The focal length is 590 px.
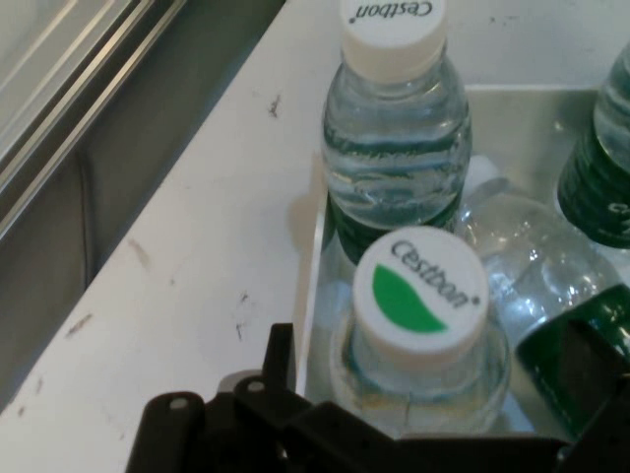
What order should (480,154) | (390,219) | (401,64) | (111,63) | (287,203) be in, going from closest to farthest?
(401,64) → (390,219) → (480,154) → (287,203) → (111,63)

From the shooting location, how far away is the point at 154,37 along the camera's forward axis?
1.688 feet

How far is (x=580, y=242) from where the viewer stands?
27.8 centimetres

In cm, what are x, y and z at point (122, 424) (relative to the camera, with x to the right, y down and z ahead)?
(-10.6, 10.3, 32.9)

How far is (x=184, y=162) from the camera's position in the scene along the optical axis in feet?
1.30

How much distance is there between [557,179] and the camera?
31.9cm

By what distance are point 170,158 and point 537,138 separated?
1.755ft

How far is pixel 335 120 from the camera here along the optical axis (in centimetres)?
22.0

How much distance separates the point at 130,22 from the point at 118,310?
0.825ft

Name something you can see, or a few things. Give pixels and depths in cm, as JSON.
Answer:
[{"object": "white-and-green cap", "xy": [418, 297], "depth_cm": 13.5}]

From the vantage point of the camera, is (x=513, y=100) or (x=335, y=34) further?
(x=335, y=34)

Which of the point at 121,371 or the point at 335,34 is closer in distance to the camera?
the point at 121,371

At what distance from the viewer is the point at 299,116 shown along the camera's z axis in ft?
1.30

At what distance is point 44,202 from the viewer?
0.58 meters

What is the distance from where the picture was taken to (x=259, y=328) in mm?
339

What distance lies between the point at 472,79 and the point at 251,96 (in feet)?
0.48

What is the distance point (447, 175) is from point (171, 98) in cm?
53.8

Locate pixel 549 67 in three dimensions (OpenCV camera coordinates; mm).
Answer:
(148, -107, 380)
